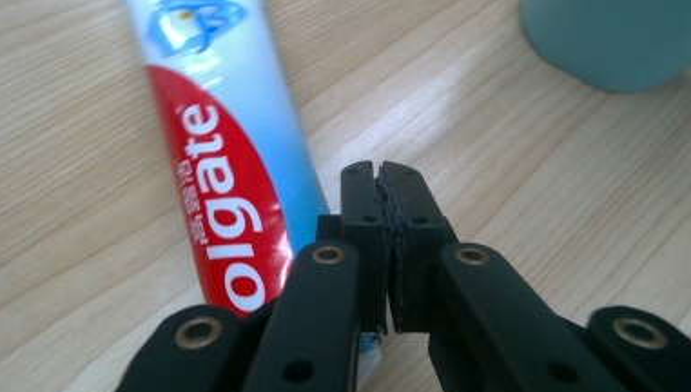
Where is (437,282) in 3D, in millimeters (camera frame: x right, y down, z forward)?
(18, 17, 76)

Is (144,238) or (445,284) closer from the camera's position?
(445,284)

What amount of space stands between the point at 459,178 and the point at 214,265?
0.087 metres

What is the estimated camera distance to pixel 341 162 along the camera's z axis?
14.1cm

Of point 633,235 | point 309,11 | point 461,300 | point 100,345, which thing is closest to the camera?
point 461,300

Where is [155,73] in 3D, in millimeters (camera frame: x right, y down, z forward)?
(-59, -38, 123)

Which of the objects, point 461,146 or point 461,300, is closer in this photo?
point 461,300

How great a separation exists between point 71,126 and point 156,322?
7.7 cm

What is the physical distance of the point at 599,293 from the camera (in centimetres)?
12.9

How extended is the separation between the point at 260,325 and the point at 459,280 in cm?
3.6

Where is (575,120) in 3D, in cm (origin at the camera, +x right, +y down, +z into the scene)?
(9.0, -3.0, 15.2)

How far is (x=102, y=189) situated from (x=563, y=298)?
6.20 inches

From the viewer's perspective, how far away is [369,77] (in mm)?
154

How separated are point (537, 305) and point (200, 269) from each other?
0.091 meters

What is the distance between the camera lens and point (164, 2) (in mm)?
127

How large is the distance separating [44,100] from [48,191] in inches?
1.41

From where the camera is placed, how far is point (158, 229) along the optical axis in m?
0.129

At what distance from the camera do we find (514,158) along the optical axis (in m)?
0.145

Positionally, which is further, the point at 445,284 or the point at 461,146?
the point at 461,146

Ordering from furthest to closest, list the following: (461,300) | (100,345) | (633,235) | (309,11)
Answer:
(309,11) → (633,235) → (100,345) → (461,300)

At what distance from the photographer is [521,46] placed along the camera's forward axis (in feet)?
0.538

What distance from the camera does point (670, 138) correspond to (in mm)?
152

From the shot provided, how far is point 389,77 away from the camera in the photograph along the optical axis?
154 mm
